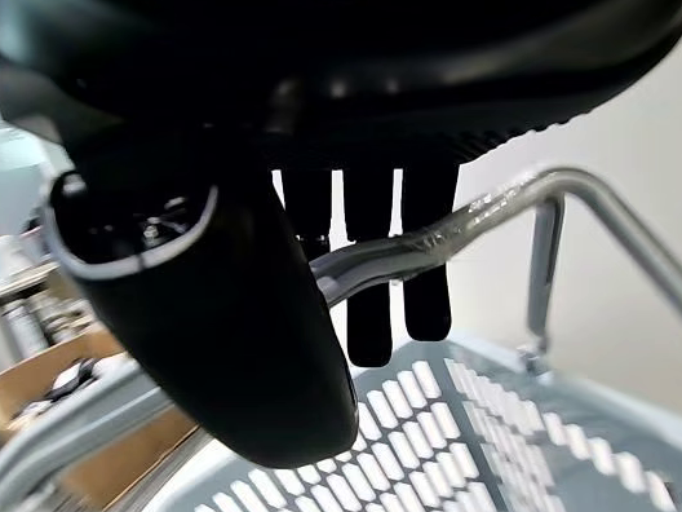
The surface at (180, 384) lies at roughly sixty-two millimetres from the camera.
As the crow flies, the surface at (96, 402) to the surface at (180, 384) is thirty-nine millimetres.
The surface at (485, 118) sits sixty-eight millimetres from the camera.
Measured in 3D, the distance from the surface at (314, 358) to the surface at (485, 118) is fifty millimetres.
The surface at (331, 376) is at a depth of seventy-one millimetres.
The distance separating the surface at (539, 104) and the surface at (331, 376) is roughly fifty-eight millimetres.
